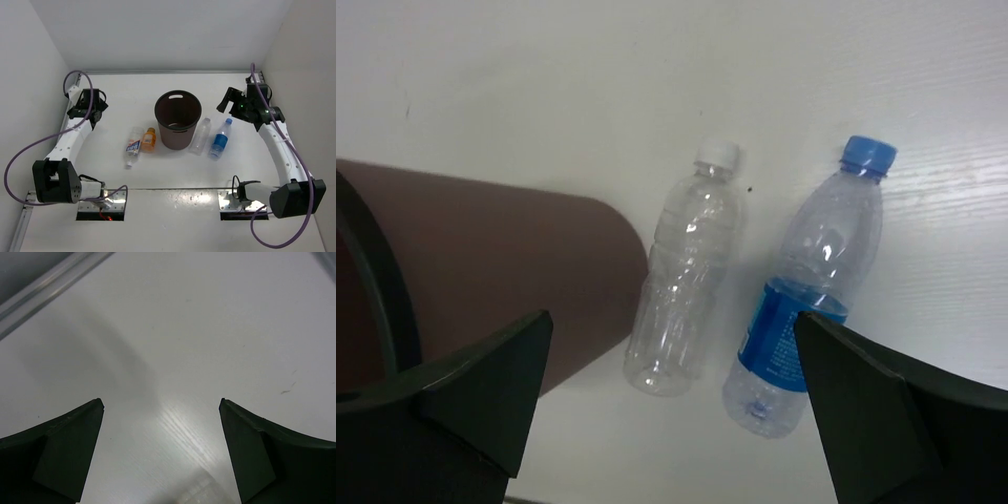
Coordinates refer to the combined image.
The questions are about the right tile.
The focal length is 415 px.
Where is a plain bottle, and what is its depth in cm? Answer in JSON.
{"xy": [688, 285], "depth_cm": 32.7}
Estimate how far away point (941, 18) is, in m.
0.277
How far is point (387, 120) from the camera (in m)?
0.515
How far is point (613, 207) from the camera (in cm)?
39.6
